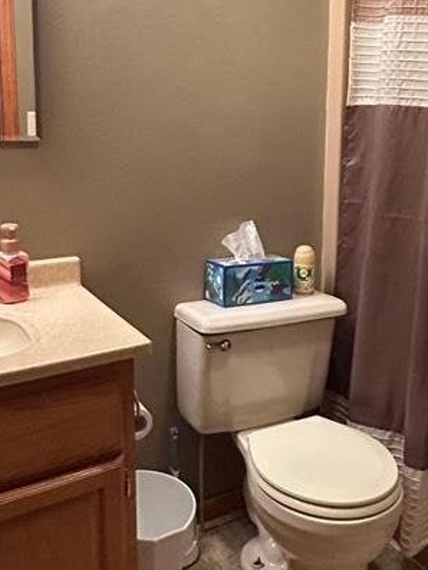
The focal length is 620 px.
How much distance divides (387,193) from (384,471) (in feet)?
2.36

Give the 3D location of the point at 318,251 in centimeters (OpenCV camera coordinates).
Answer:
(34, -11, 200)

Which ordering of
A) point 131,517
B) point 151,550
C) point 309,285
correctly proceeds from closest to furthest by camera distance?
point 131,517 → point 151,550 → point 309,285

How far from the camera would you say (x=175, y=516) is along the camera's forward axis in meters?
1.76

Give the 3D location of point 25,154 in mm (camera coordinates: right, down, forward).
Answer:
(-447, -317, 1515)

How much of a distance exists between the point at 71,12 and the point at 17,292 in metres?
0.67

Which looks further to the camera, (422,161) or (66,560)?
(422,161)

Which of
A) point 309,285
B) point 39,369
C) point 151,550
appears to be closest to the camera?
point 39,369

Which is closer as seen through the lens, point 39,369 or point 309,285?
point 39,369

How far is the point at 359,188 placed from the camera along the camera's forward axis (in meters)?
1.81

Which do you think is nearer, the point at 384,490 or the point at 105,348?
the point at 105,348

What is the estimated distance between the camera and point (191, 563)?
1.87 meters

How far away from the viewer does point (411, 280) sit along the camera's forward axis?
5.45ft

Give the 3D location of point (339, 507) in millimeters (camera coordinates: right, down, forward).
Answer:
(279, 480, 1388)

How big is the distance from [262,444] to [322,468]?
17 cm

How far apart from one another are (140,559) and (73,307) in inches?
24.9

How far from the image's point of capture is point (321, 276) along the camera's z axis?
202 centimetres

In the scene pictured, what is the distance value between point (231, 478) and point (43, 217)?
102 cm

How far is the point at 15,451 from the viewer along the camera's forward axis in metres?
1.18

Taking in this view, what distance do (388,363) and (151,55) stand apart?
107cm

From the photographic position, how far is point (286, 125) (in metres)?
1.82

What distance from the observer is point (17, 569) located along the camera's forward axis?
1248 mm

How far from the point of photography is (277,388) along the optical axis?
179cm
